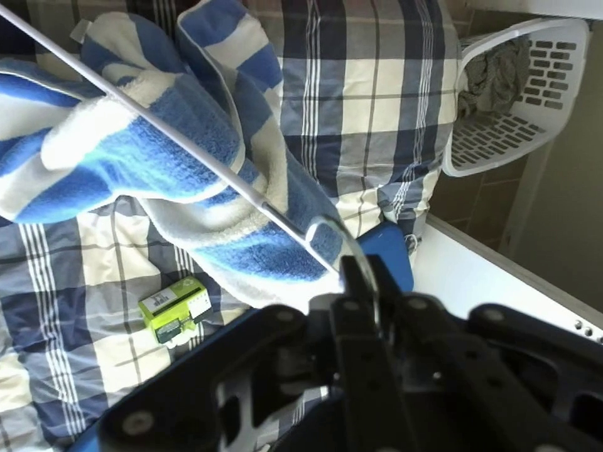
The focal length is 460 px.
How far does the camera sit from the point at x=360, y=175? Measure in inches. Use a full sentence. Along the camera's viewing axis, the point at x=360, y=175 is 45.3 in out.
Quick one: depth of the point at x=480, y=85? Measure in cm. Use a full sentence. The range from the camera to the point at x=480, y=85 is 173.3 cm.
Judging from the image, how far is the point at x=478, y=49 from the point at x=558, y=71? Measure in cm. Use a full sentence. Going straight from the point at x=478, y=49 to the point at x=558, y=71 covers 56.0 cm.
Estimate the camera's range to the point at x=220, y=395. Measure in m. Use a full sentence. The point at x=220, y=395 lies at roughly 0.093 m from the camera.
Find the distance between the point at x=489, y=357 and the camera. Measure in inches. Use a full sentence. The point at x=489, y=357 is at a depth of 3.9 in.
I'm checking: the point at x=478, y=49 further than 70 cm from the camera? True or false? True
